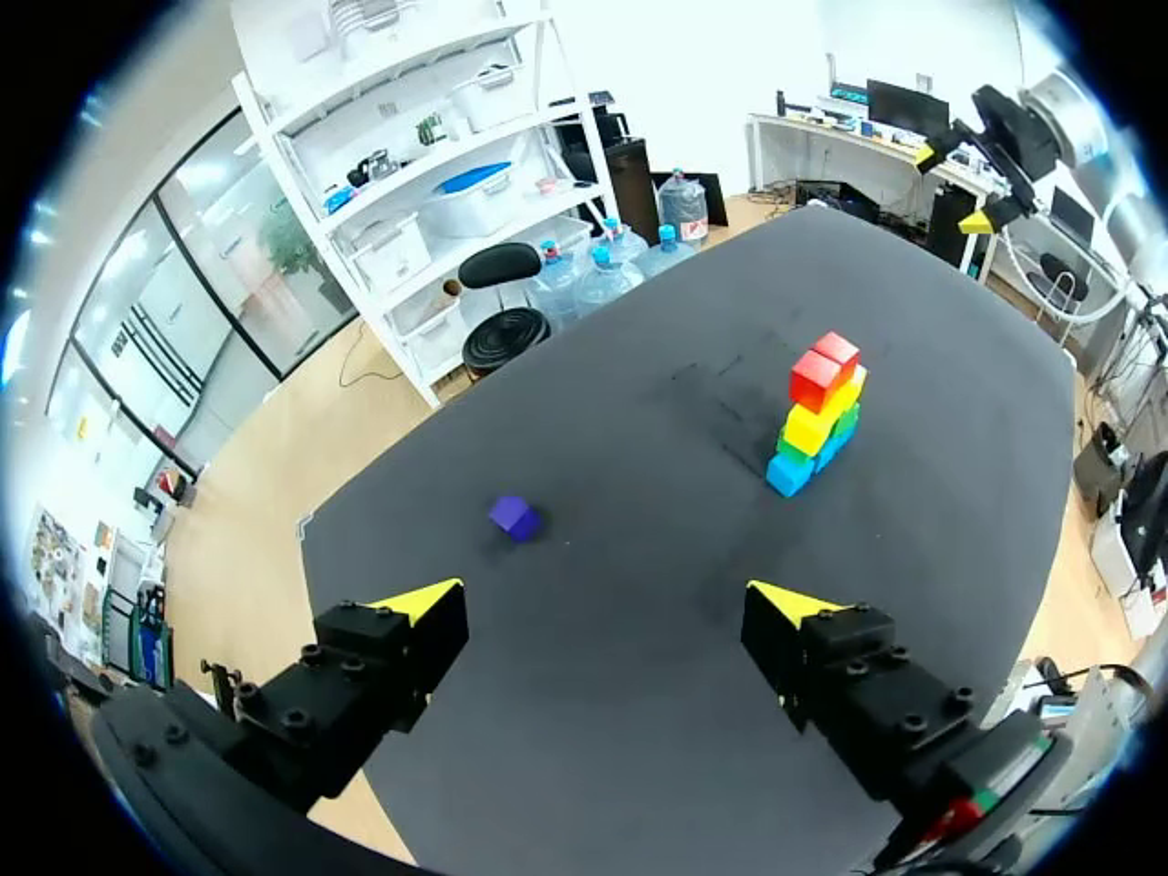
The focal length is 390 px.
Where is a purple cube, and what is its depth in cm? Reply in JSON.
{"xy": [513, 515], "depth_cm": 33.3}
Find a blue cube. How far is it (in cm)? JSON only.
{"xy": [789, 475], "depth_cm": 29.8}
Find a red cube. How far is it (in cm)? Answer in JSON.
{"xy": [816, 375], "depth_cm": 24.1}
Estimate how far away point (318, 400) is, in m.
1.939
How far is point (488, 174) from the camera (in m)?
1.125
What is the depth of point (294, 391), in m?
2.110
